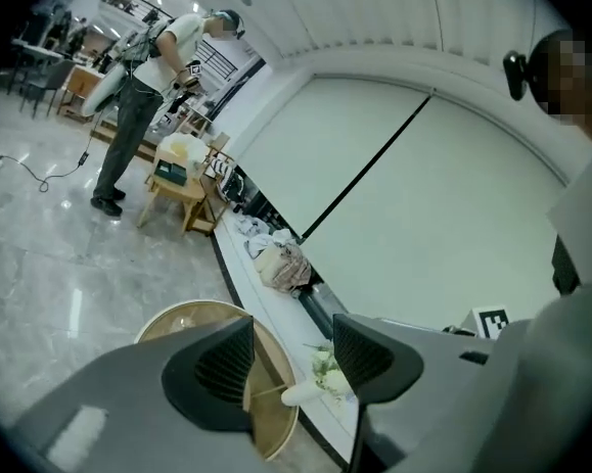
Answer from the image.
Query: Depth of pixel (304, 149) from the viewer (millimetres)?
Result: Its depth is about 1476 mm.
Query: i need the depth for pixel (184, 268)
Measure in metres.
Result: About 1.114 m.
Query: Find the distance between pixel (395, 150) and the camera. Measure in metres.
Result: Pixel (395, 150) sits about 0.980 m away.
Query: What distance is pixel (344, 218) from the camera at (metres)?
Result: Estimated at 1.099 m.
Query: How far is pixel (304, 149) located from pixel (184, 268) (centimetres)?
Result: roughly 158.2 cm
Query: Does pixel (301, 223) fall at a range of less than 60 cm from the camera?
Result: no
